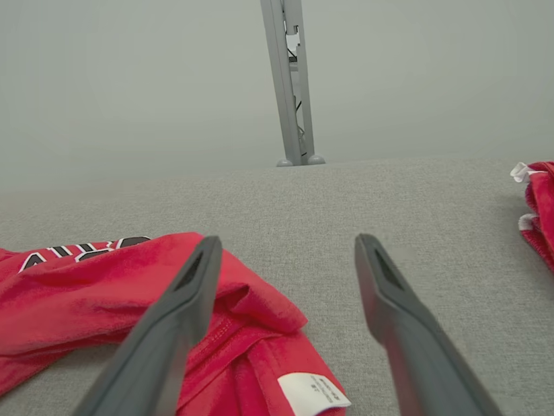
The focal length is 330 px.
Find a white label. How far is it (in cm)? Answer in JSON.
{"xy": [313, 396], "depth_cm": 16.4}
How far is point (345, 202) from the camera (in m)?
0.35
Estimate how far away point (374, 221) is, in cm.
32.0
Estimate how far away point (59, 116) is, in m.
0.75
